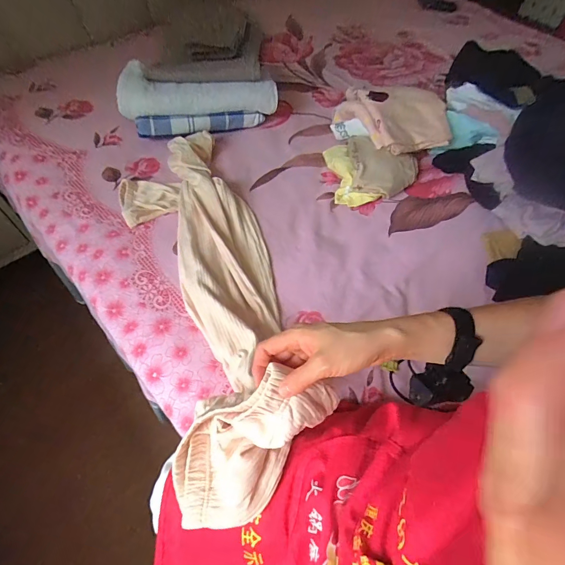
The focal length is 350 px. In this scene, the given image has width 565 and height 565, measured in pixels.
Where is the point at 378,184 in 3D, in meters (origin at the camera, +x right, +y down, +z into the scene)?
(0.209, -0.215, 0.768)

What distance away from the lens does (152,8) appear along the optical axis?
1.064m

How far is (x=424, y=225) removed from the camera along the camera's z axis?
77.6cm

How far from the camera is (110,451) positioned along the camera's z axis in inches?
47.74

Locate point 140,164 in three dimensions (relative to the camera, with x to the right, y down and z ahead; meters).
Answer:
(-0.336, -0.279, 0.830)

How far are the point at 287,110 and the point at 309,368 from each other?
32.37 inches

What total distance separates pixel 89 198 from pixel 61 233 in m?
0.100

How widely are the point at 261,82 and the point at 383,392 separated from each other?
2.515 feet

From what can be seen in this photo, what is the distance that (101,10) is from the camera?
3.490 ft

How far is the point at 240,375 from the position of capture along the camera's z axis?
0.513 meters

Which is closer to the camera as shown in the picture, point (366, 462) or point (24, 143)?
point (366, 462)

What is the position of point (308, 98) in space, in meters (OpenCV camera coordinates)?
(0.076, -0.529, 1.014)

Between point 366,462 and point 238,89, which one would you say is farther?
point 238,89

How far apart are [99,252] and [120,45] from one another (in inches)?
35.06

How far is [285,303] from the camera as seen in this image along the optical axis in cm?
65.2

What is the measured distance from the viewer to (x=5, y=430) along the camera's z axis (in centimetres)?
106.0

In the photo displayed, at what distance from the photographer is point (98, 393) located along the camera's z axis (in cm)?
125.5

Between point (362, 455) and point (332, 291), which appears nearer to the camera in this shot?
point (362, 455)

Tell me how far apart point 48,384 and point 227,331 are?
952mm

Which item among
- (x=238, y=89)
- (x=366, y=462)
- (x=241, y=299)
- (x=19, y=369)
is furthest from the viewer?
(x=19, y=369)

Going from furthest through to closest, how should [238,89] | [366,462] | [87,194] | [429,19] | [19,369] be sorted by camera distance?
[429,19] > [19,369] > [238,89] > [87,194] > [366,462]

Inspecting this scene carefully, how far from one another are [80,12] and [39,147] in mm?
567

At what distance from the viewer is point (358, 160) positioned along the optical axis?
78.8cm
